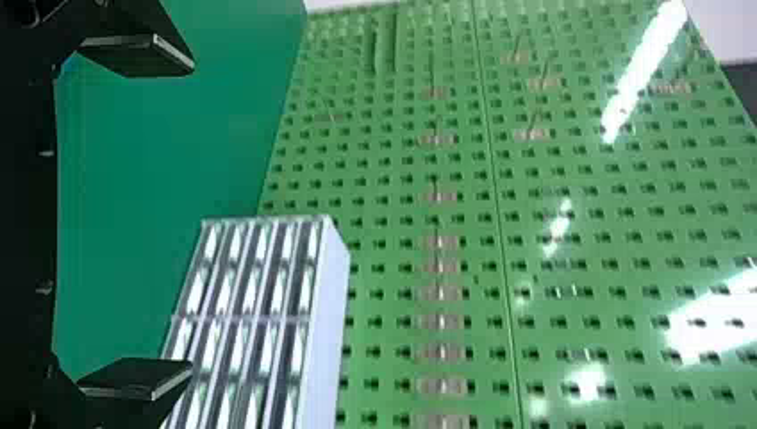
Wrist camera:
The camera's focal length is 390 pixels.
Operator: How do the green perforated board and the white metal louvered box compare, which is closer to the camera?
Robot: That would be the white metal louvered box.
